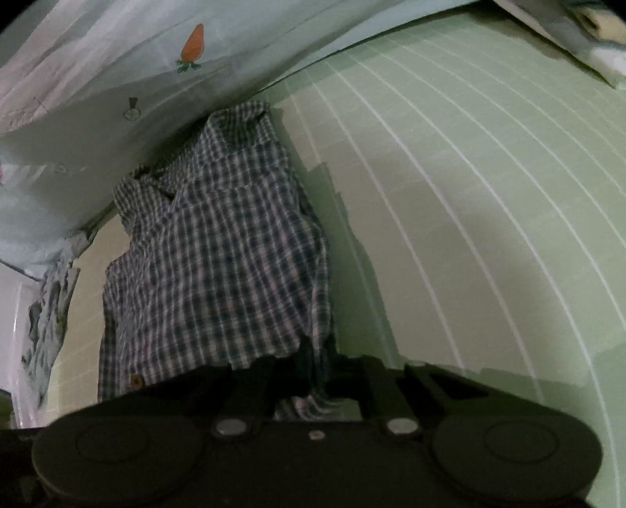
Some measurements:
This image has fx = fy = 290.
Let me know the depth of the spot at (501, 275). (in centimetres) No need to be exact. 15 centimetres
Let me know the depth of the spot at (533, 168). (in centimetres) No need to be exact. 17 centimetres
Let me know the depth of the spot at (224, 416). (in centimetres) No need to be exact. 6 centimetres
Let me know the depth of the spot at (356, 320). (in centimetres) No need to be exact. 18 centimetres
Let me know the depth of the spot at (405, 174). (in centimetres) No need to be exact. 21 centimetres
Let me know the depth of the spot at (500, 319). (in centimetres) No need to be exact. 14 centimetres
